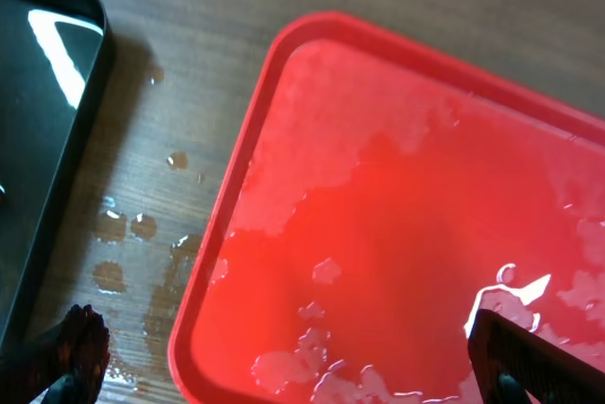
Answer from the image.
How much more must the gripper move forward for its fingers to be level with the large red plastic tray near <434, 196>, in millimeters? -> 187 mm.
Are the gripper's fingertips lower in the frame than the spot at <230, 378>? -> No.
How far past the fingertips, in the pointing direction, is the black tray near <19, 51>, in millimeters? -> 200 mm.
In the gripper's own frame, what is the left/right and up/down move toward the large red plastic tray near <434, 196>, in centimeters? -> Right 11.4 cm, then down 5.0 cm.
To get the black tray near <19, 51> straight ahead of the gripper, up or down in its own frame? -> Up.
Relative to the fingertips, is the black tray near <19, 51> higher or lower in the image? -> Higher.
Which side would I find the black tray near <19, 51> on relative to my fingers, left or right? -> Left.
